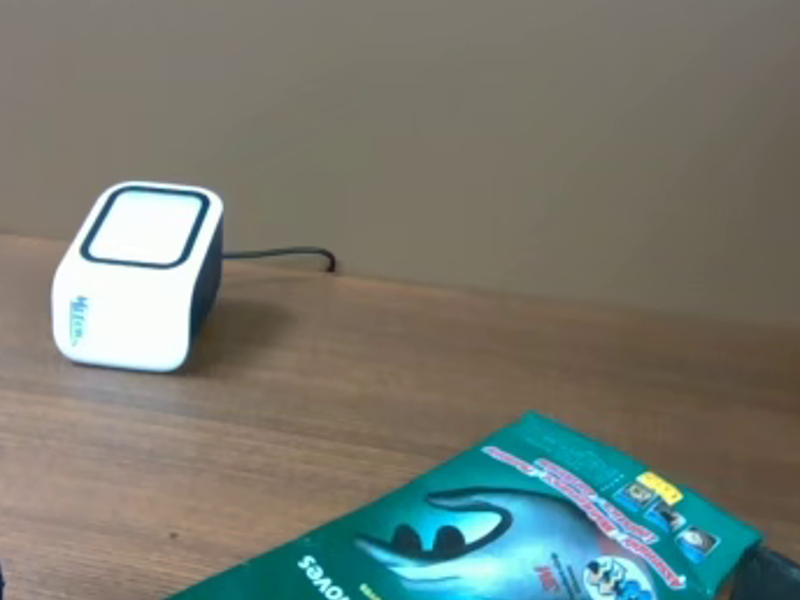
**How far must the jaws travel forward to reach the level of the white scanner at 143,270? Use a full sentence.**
The gripper's remaining advance to be level with the white scanner at 143,270 is 364 millimeters.

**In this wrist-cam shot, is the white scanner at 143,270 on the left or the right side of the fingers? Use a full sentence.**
To bring the tool in line with the white scanner at 143,270, nudge it left.

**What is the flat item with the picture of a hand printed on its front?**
It is a package of gloves.

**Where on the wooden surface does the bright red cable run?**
The cable is black, not red.

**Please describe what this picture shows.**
A white device with a dark-bordered panel and a black cable sits on a wooden surface against a plain wall, with a green glove package in the foreground.

